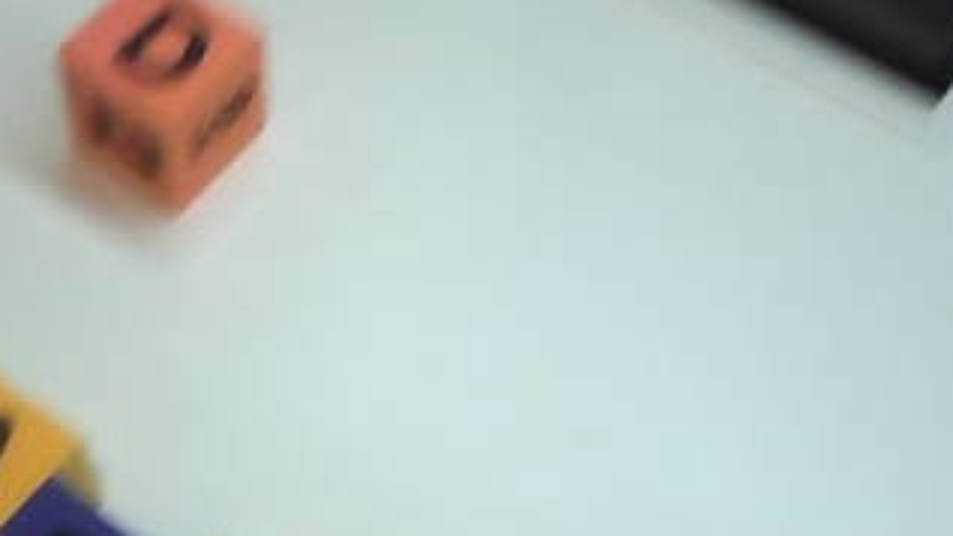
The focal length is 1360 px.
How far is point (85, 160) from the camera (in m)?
0.50
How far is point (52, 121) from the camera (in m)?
0.50
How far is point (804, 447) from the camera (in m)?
0.46
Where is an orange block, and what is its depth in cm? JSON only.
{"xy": [163, 70], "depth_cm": 45.4}
